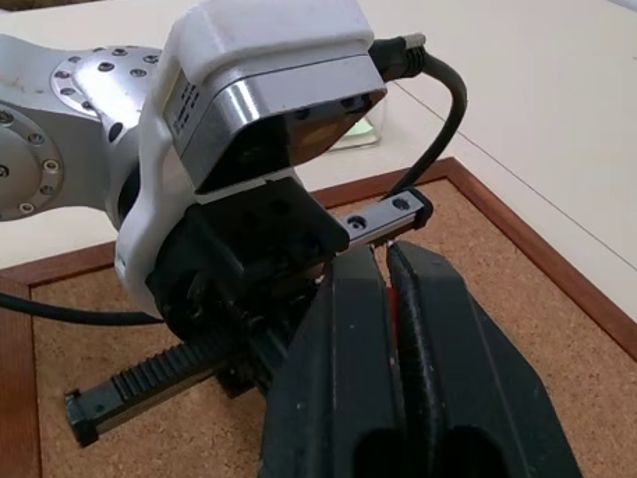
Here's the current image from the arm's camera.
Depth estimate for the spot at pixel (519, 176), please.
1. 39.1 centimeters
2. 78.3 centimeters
1
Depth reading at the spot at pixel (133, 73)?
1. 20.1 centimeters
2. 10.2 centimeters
1
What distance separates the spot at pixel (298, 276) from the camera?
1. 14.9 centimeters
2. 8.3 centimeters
1
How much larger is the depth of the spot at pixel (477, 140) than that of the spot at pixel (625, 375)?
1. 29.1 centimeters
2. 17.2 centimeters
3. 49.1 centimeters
2
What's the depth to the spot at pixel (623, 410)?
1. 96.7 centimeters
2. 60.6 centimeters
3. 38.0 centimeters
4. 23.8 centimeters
4
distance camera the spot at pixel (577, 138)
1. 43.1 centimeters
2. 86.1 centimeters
1
